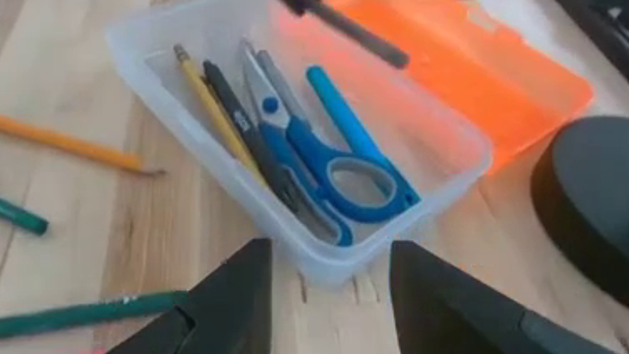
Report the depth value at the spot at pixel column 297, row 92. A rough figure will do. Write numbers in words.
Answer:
Three hundred sixty-three millimetres.
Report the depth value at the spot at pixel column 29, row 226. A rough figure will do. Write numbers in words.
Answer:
Two hundred forty-nine millimetres.
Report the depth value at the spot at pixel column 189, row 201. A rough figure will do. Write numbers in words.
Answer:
Two hundred eighty-six millimetres.
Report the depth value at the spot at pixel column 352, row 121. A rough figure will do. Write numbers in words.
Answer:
Three hundred twenty-six millimetres.
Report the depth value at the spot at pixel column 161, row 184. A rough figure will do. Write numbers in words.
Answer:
Two hundred ninety millimetres.
